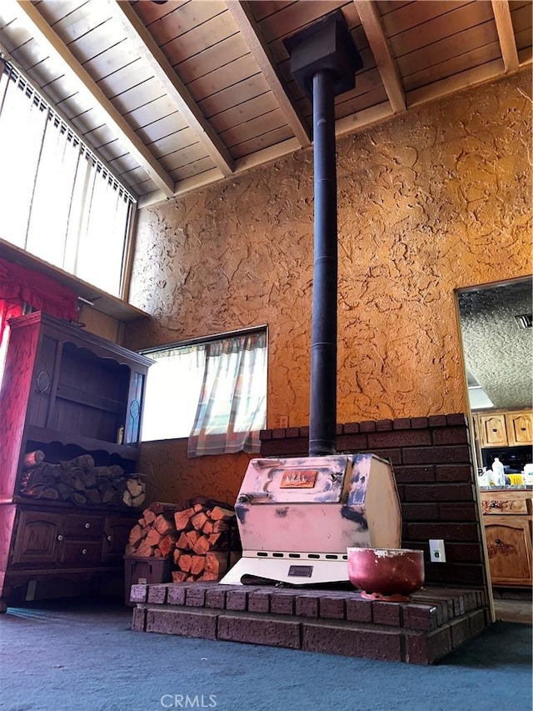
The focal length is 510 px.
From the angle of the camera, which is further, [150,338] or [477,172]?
[150,338]

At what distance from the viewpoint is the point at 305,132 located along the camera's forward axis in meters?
3.90

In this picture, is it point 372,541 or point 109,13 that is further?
point 109,13

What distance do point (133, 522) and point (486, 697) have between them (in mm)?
2593

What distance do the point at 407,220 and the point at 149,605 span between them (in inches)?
107

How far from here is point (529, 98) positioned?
127 inches

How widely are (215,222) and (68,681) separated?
11.4 feet

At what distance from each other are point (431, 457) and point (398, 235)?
1.47 meters

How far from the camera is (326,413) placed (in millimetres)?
2566

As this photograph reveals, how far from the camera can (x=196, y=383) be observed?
155 inches

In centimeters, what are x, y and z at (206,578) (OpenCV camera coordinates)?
(-32, 121, 276)

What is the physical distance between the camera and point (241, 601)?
196 centimetres

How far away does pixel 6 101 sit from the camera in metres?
3.54

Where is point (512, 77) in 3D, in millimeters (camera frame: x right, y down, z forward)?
(1599, -1802, 3311)

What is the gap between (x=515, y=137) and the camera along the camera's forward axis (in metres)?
3.18

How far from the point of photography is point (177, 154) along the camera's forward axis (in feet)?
14.2

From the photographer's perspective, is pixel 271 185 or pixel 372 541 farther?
pixel 271 185

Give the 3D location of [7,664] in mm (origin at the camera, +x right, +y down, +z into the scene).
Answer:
(-779, 927, 1529)

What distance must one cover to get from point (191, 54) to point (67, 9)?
0.85m

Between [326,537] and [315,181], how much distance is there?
209 cm

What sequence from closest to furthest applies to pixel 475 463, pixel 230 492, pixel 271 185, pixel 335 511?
pixel 335 511 < pixel 475 463 < pixel 230 492 < pixel 271 185

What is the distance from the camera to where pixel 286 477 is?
2.35m

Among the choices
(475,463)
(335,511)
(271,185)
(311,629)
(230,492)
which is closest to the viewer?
(311,629)
